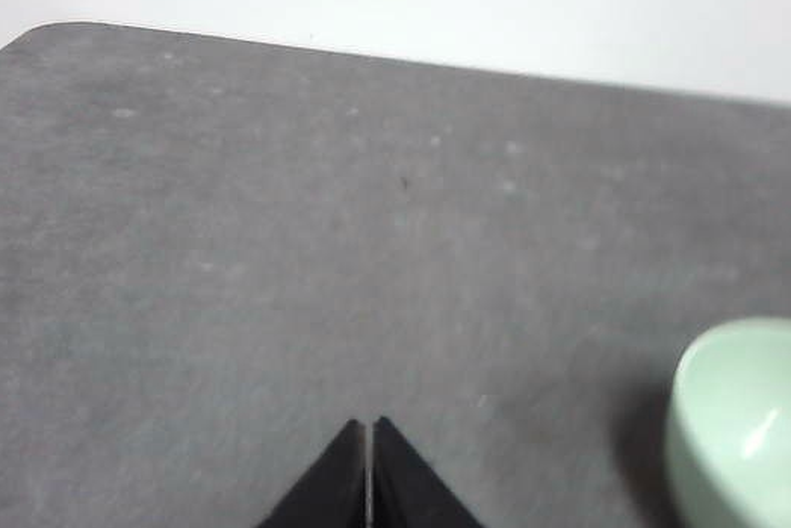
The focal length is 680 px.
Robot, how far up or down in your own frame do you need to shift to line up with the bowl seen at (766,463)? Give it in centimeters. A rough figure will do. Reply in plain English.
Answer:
The up/down offset of the bowl seen at (766,463) from the tool axis, in the tool frame, is 11 cm down.
